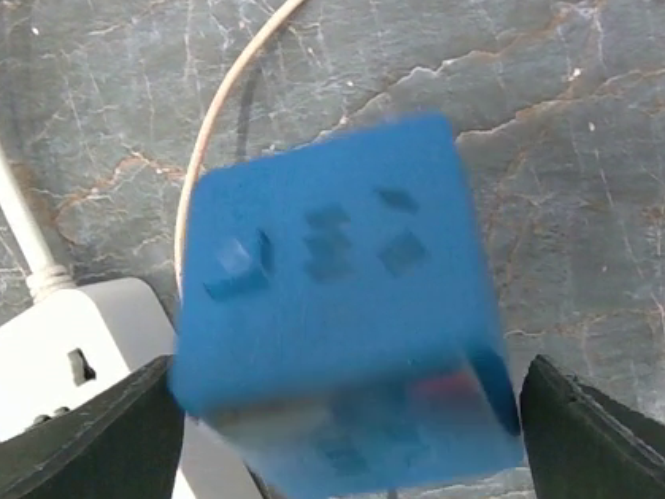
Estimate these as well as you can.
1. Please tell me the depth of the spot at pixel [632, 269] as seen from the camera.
7.0 inches
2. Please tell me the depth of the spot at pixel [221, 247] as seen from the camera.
5.4 inches
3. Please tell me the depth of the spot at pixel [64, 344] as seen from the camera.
7.4 inches
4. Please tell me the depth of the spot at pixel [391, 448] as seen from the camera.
5.5 inches
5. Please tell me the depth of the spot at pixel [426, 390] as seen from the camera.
4.8 inches
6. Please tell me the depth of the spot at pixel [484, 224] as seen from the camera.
7.4 inches
